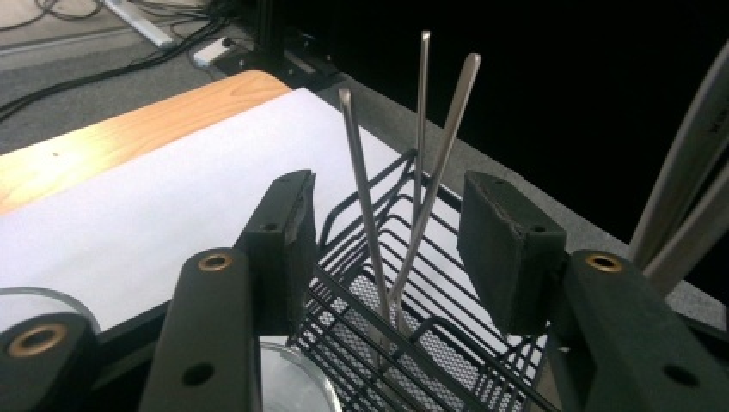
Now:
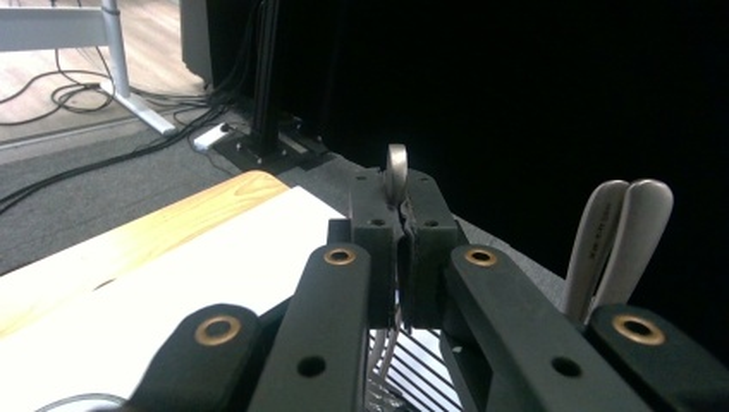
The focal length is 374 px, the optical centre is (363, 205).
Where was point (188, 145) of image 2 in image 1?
[187, 60]
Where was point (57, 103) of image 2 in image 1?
[43, 8]
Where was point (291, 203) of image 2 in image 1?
[294, 104]
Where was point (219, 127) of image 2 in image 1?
[220, 42]
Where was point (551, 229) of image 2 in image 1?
[572, 160]
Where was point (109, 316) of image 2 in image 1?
[84, 215]
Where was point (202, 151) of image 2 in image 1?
[202, 68]
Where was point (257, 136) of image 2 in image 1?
[261, 52]
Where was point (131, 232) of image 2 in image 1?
[112, 129]
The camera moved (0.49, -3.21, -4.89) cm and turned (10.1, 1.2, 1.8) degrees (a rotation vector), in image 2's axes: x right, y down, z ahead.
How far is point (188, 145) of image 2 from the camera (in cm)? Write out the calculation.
Match in image 1: (187, 60)
Lens distortion: small
With the camera's turn undone = (187, 60) rotated by (-10.1, -1.2, -1.8) degrees = (183, 136)
Disparity in y = 136 - 145 = -9 px, too small to triangulate
Depth by eye ≈ 160.8 cm
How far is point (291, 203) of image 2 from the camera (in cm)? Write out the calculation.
Match in image 1: (294, 104)
Lens distortion: small
With the camera's turn undone = (294, 104) rotated by (-10.1, -1.2, -1.8) degrees = (286, 174)
Disparity in y = 174 - 203 = -29 px
Pixels from centre = 174 - 205 = -31 px
Depth = (focal length * move down - pixels from centre * move ahead) / disparity = (374 * (-3.21) - (-31) * (-4.89)) / (-29) = (-1200.54 - 151.59) / (-29) = -1352.13 / (-29) = 46.6 cm
